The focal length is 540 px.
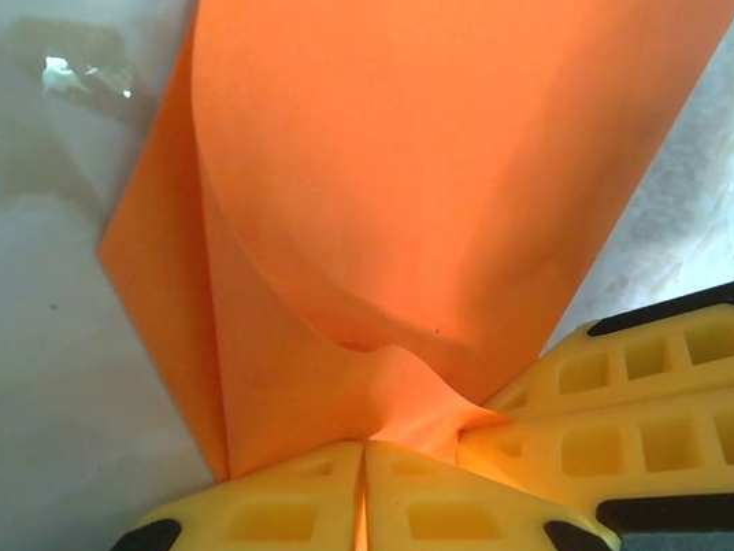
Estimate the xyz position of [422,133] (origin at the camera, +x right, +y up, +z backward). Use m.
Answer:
(0.008, 0.021, -0.078)

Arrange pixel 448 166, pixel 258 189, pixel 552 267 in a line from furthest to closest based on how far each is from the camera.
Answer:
pixel 552 267 → pixel 448 166 → pixel 258 189

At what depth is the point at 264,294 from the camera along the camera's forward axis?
6.8cm

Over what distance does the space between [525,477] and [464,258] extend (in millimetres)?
36

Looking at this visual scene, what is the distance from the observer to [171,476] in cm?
7.0

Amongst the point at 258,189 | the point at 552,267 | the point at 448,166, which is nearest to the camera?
the point at 258,189

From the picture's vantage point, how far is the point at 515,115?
0.090 metres

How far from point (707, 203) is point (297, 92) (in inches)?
6.02

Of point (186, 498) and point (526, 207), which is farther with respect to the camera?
point (526, 207)

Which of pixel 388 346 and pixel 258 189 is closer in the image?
pixel 258 189

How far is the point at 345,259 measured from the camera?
0.077 m

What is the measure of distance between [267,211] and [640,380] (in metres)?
0.066

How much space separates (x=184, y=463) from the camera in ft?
0.234

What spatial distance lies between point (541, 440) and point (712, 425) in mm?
23

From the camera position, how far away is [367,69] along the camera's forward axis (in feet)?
0.224

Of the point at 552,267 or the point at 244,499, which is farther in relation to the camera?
the point at 552,267

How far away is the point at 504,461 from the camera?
0.285ft

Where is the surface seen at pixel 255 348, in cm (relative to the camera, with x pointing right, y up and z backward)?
(-1.4, -0.9, -7.0)

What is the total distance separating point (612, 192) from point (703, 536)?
7.6cm

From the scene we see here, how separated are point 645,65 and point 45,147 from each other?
0.364 feet

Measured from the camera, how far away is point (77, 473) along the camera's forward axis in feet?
0.202

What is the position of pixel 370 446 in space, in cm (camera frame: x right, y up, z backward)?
(0.1, -2.7, -8.6)

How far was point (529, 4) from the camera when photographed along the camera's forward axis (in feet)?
0.272
